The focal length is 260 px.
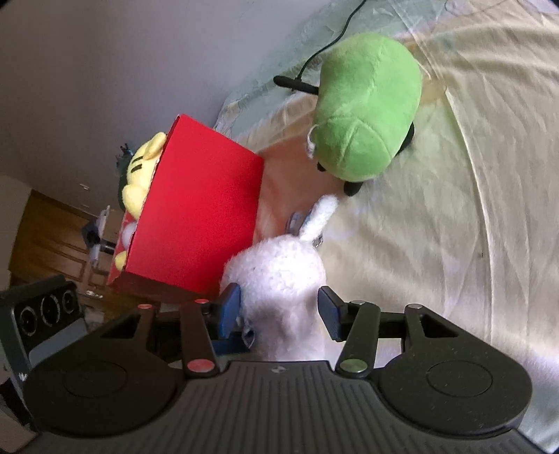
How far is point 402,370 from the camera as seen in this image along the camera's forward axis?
51 millimetres

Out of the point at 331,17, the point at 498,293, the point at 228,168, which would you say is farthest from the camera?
the point at 331,17

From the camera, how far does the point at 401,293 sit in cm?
13.9

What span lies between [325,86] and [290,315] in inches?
5.70

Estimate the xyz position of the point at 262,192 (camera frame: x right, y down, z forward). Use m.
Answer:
(-0.021, -0.041, 0.314)

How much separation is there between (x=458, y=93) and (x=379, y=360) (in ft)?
0.628

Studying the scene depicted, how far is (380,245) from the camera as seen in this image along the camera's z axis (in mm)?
163

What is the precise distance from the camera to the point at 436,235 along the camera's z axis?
13.3 cm

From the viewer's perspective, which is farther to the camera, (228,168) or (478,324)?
(228,168)

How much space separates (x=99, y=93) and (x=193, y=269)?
2.902 feet

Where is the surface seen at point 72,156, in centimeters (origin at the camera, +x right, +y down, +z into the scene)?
(-119.9, -40.0, 111.6)

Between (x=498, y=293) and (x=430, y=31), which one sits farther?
(x=430, y=31)

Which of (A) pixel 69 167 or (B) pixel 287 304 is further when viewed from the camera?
(A) pixel 69 167

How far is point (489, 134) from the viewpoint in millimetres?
116

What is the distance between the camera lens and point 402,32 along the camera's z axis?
204 mm

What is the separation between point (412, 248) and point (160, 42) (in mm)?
734

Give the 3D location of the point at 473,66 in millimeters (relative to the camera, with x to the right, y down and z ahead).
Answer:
(149, -124, 131)

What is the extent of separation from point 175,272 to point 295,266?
138 millimetres

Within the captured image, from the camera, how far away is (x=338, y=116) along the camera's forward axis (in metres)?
0.128

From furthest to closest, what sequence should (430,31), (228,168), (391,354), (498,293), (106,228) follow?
(106,228)
(228,168)
(430,31)
(391,354)
(498,293)

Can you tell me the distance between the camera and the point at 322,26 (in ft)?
1.214

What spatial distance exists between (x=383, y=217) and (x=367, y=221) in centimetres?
1.4

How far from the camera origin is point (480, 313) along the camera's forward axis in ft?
0.318
